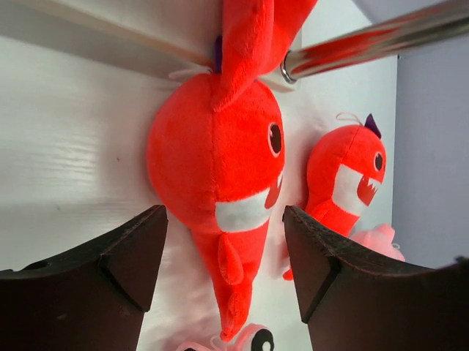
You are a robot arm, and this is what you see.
A person stands in front of the camera, facing it. Which of their hands, left or right, is farther from the pink plush toy seen at (377, 239)? Right
If you nudge a selection box from the white toothy grin seen at (245, 215) to the pink plush toy seen at (377, 239) on this image using arrow keys, do you press right or left? Right
Moving the pink plush toy seen at (377, 239) and the white toothy grin seen at (245, 215) only sideways so that one eclipses the other as seen from the camera, which does the eclipsing, the pink plush toy seen at (377, 239) or the white toothy grin seen at (245, 215)? The white toothy grin
